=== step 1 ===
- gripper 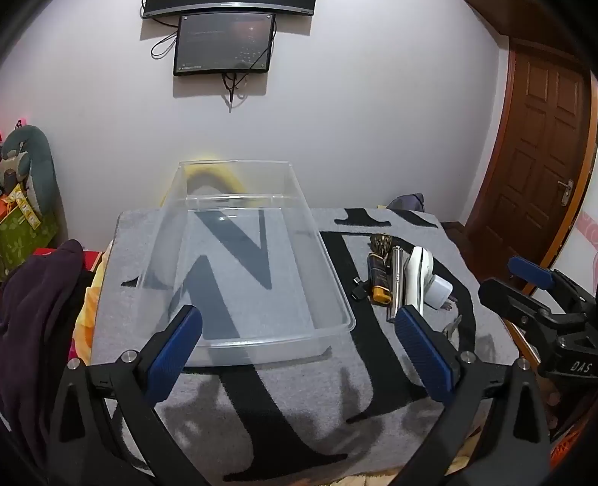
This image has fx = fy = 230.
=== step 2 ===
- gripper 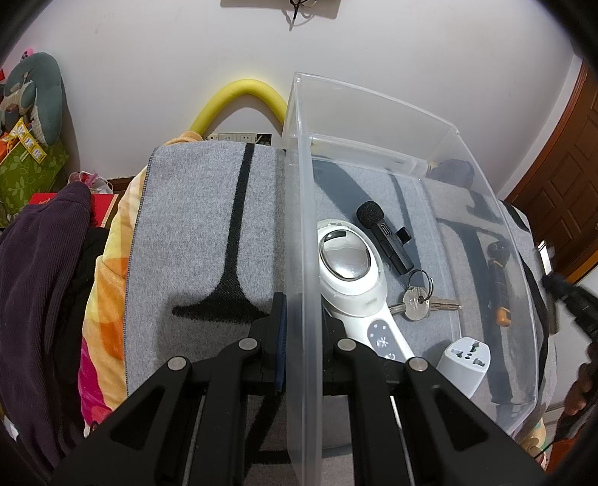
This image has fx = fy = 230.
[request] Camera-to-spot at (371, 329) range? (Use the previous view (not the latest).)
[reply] 230 mm.
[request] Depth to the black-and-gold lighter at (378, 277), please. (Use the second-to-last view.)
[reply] 269 mm.
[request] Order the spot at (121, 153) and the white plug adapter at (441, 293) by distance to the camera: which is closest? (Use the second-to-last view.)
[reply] The white plug adapter at (441, 293).
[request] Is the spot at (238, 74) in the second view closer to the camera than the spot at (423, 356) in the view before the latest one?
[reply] No.
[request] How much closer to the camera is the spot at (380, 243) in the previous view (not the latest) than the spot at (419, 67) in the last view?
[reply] 394 mm.
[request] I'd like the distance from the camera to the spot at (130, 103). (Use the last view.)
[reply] 656 mm.
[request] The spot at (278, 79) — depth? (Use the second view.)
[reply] 751 mm.
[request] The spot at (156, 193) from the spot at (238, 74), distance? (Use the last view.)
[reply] 831 mm.
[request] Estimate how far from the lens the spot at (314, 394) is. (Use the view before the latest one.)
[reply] 169 mm.
